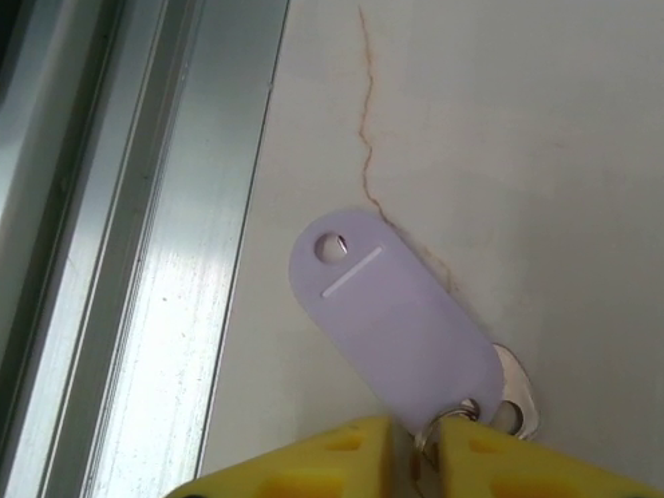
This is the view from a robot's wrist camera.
If y increases upward from the bottom of the image, is the y of the metal key at (x=522, y=398) minus the y of the pale lilac key tag at (x=391, y=320) positive or negative?

Negative

For someone facing the camera, would it be right to tell them the pale lilac key tag at (x=391, y=320) is on their right compared to the metal key at (x=522, y=398)?

Yes

If this photo were mirrored horizontally, would the pale lilac key tag at (x=391, y=320) appear to the right or left of the metal key at (x=522, y=398)?

Right

